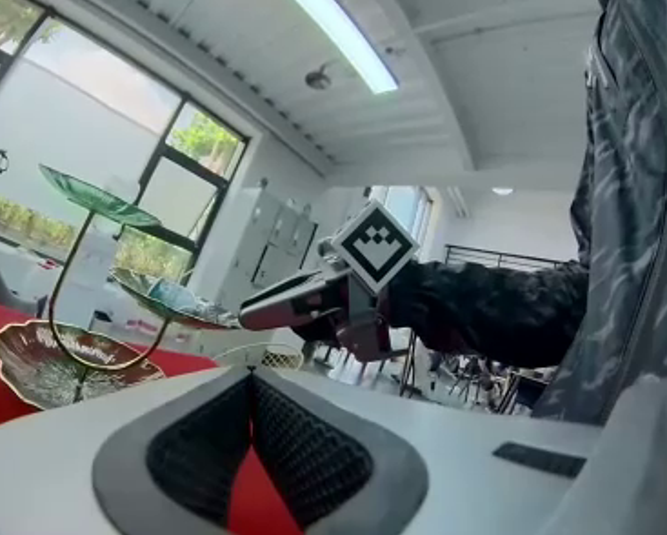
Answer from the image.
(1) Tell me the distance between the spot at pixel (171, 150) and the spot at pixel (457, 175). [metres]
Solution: About 3.011 m, straight-line.
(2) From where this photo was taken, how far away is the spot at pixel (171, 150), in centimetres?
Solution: Depth: 238.7 cm.
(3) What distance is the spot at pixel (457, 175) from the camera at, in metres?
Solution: I'd estimate 2.770 m.
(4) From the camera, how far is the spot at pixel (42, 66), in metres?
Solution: Depth: 1.165 m.
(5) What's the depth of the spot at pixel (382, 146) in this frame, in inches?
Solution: 125.3 in from the camera.
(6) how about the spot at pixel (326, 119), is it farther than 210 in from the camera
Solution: no
